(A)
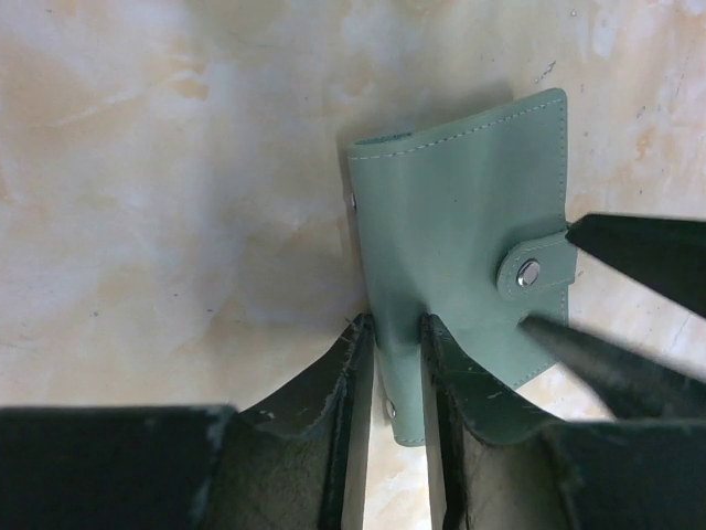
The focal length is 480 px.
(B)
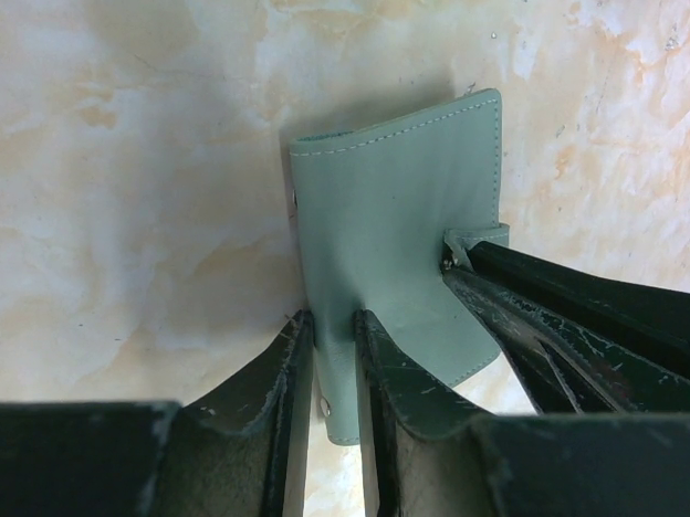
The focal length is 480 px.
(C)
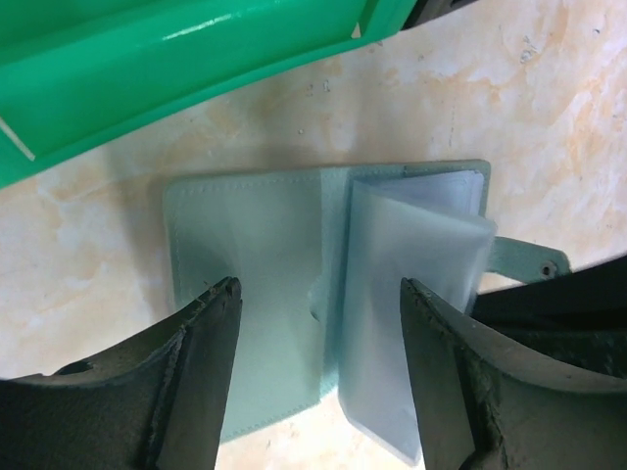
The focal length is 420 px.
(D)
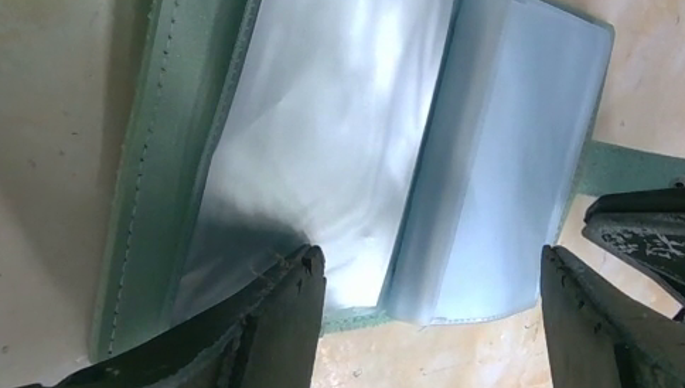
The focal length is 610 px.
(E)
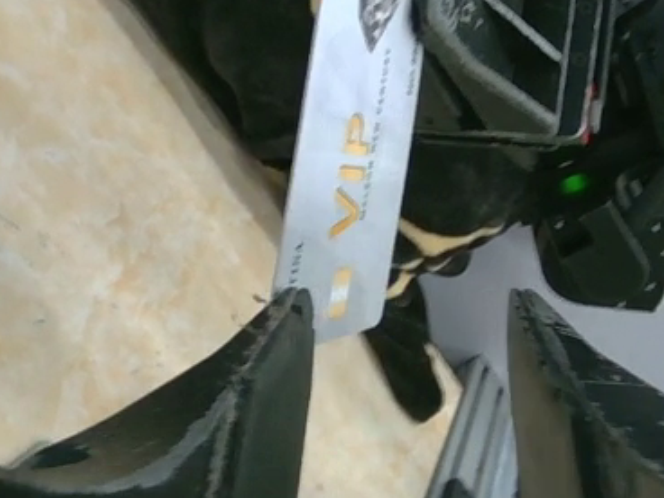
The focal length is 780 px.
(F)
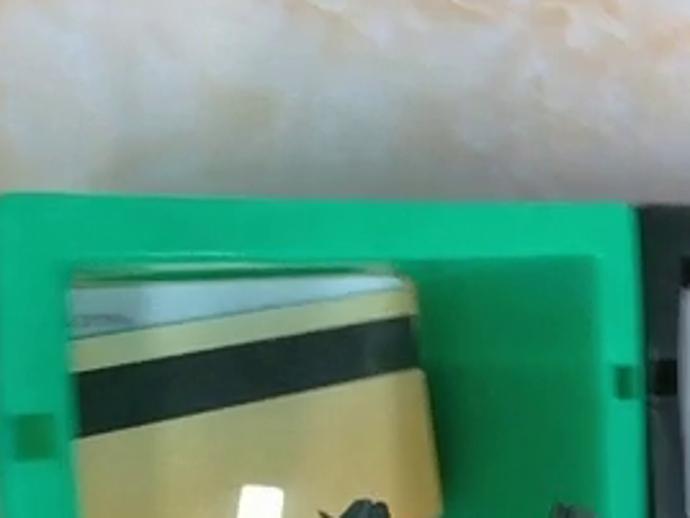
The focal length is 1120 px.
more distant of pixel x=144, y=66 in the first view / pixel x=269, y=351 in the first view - Pixel x=269, y=351 in the first view.
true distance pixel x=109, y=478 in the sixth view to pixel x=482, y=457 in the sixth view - 81 millimeters.
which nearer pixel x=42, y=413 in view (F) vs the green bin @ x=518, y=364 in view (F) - Pixel x=42, y=413 in view (F).
